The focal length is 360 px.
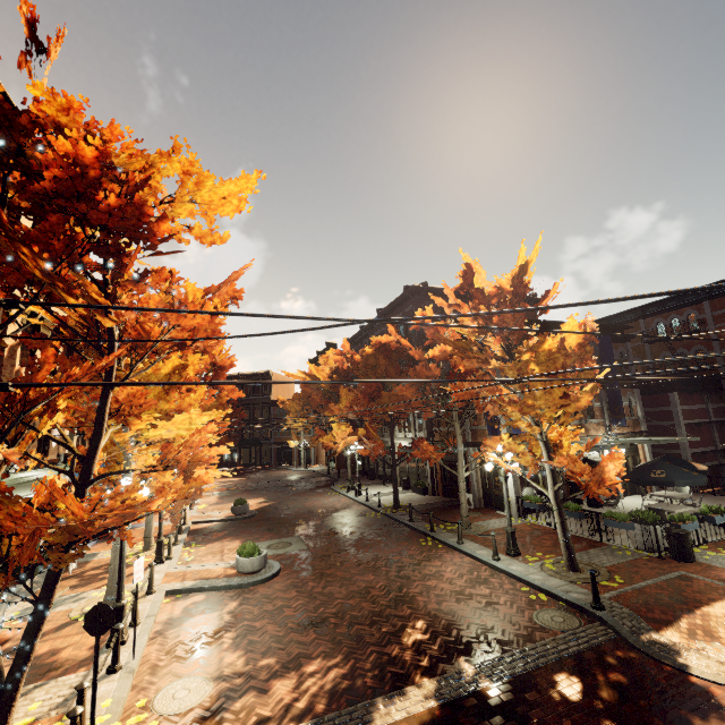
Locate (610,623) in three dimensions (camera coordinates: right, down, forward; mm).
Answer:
(5489, 5791, 8039)

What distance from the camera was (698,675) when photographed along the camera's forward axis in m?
6.43

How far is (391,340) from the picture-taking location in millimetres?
18344

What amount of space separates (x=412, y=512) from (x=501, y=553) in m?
7.24

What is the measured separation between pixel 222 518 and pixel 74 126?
65.8 feet

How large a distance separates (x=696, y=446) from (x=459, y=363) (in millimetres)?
19226

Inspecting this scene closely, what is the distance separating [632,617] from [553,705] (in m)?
3.71

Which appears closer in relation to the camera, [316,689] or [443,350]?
[316,689]

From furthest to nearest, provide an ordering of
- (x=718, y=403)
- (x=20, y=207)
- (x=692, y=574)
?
(x=718, y=403) > (x=692, y=574) > (x=20, y=207)

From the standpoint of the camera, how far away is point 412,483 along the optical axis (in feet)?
86.3

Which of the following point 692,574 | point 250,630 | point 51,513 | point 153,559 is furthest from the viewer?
point 153,559

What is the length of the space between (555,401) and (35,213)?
12639mm

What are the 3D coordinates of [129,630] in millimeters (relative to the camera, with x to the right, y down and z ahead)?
(-5750, 6617, 8953)

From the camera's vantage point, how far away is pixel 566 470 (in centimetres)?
1004

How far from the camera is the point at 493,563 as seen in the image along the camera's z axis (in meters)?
11.8

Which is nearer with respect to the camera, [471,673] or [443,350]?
[471,673]

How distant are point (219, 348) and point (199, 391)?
11.7 meters

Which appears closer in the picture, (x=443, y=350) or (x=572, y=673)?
(x=572, y=673)

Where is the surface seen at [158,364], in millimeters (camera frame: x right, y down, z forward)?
(-6359, 53, 11273)

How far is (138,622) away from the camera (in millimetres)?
9211

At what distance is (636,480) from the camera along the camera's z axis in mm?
14273

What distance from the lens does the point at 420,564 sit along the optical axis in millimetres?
12461

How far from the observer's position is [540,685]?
6465 millimetres
